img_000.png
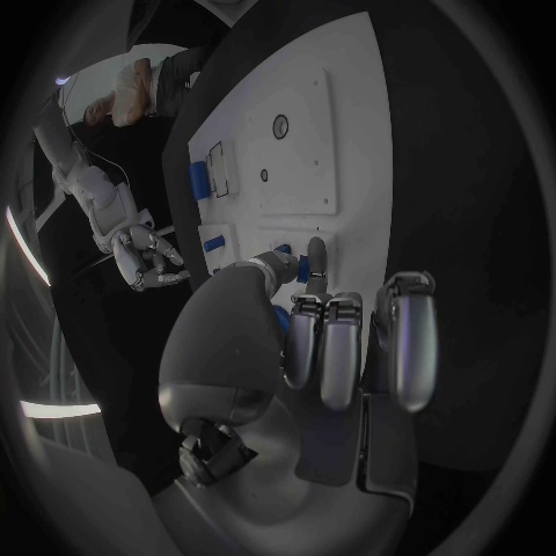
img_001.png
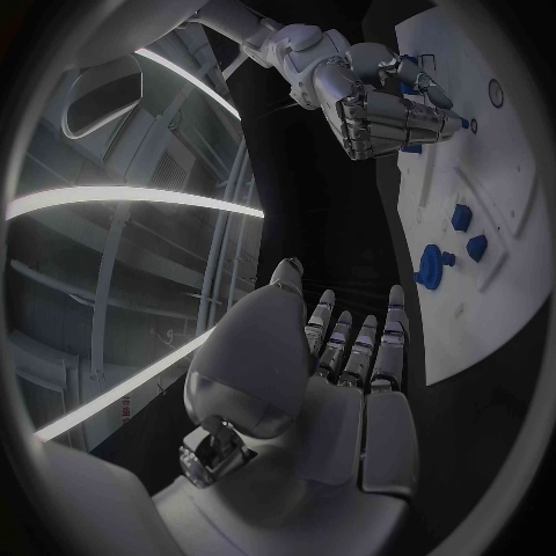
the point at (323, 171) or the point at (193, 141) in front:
the point at (323, 171)
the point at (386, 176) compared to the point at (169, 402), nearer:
the point at (386, 176)
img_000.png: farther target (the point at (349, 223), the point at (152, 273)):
the point at (152, 273)
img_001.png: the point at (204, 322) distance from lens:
210.6 cm
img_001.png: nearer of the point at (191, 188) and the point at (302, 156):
the point at (302, 156)
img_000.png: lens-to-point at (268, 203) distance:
18.3 cm
